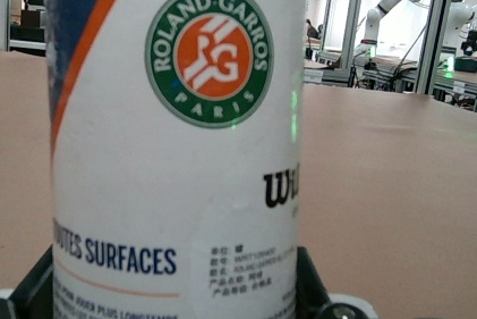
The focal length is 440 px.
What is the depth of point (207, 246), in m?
0.105
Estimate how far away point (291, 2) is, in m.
0.108
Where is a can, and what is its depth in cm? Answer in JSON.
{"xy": [181, 119], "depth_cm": 10.1}
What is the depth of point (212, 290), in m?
0.106
